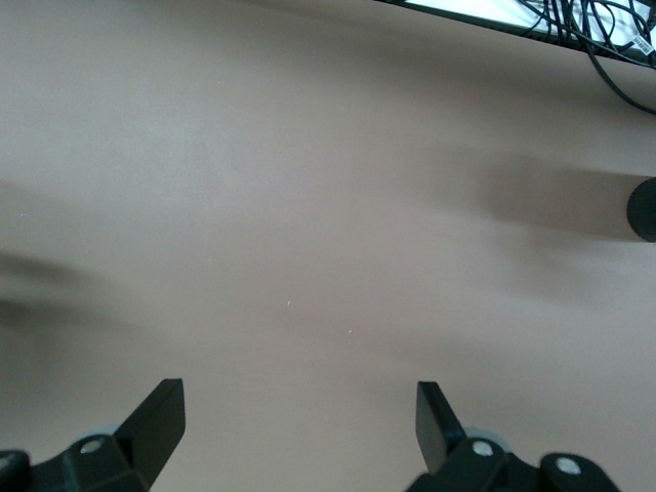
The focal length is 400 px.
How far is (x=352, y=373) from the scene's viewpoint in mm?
575

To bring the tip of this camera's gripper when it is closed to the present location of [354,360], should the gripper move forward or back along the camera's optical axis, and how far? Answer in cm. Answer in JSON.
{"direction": "forward", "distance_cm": 41.1}

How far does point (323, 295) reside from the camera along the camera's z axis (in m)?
0.572

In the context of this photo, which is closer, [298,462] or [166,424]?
[166,424]

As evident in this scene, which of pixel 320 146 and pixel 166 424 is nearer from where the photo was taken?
pixel 166 424

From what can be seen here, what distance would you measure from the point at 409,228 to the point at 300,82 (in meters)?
0.259

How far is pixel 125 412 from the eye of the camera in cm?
57.8

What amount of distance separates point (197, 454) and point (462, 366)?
41.0cm

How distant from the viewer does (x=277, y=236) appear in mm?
569

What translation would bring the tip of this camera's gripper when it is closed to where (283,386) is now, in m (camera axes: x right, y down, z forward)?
(-0.058, 0.143, 0.412)

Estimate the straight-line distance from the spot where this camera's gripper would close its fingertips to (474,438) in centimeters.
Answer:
7.5

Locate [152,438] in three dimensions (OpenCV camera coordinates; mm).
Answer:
(-56, 59, 122)

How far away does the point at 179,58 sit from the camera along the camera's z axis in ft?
1.844

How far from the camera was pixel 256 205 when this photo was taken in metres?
0.568

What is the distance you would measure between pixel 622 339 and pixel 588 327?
0.174 ft

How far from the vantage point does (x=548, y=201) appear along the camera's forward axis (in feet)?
1.860

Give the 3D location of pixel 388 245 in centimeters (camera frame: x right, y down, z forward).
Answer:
(8.4, -0.3, 56.9)

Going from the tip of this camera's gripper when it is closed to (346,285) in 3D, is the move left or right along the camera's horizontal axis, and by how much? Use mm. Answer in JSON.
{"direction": "right", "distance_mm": 34}

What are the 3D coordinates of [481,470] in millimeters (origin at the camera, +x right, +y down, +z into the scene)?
(37, 55, 96)

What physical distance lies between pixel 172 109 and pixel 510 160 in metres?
0.490

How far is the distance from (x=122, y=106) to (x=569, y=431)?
31.62 inches

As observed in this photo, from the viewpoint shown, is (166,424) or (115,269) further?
(115,269)

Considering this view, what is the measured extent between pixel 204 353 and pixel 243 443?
0.476 feet

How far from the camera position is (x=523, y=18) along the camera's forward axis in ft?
1.833

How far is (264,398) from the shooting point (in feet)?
1.891
